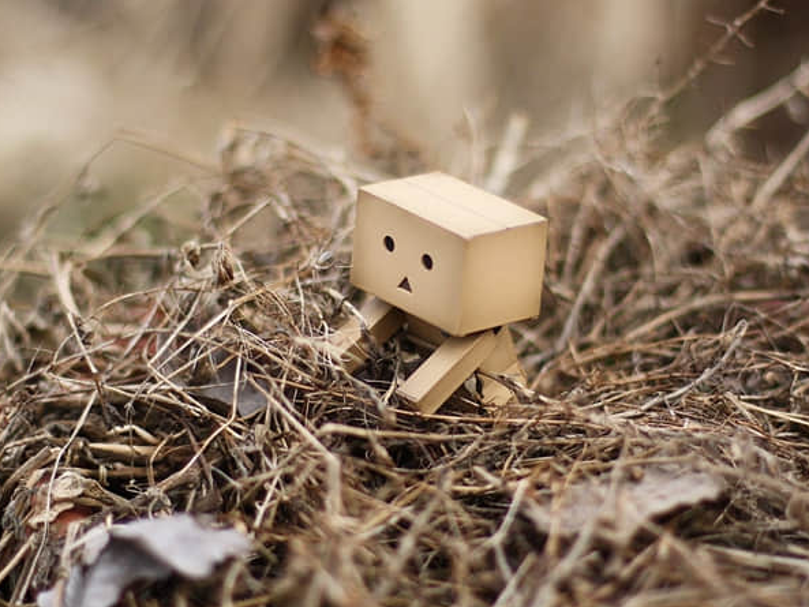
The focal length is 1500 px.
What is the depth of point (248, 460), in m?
0.380
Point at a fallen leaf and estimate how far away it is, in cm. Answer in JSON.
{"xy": [134, 566], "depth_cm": 34.3}
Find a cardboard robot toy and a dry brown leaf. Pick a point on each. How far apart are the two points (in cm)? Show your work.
Cardboard robot toy: at (444, 283), depth: about 39.4 cm
Dry brown leaf: at (625, 501), depth: about 34.4 cm
Offset in the image plane: about 6.6 cm
Depth offset = 39.4 - 34.4 = 5.0 cm
Distance = sqrt(offset in the image plane^2 + depth offset^2) = sqrt(6.6^2 + 5.0^2) = 8.3 cm
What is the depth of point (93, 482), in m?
0.384
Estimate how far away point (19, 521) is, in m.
0.382
